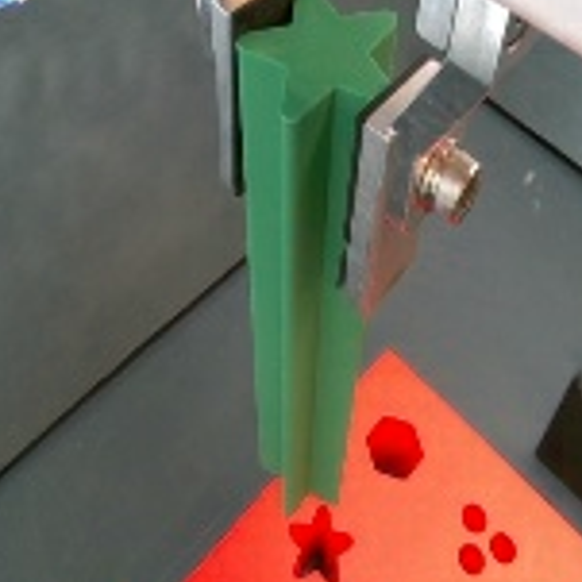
Q1. Give me the range from the camera to the green star peg. Use inches.
A1. Roughly 5.6 inches.

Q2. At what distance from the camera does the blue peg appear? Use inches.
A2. I don't see the blue peg anywhere in the frame.

Q3. Where along the depth axis is the spot at pixel <468, 233>, counting from the camera? Use inches.
A3. Roughly 21.3 inches.

